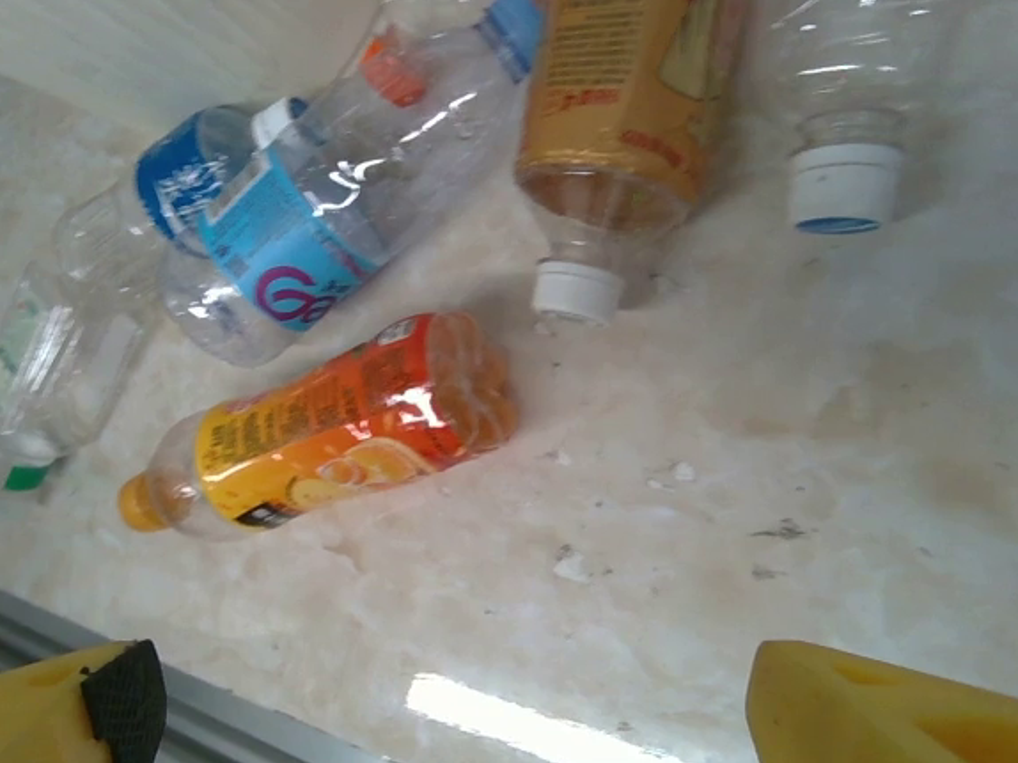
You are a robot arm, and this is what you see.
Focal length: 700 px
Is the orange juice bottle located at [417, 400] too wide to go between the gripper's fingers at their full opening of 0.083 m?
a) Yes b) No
b

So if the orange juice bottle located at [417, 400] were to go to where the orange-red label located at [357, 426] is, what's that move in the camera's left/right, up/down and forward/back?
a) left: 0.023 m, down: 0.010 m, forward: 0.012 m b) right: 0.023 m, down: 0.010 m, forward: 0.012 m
a

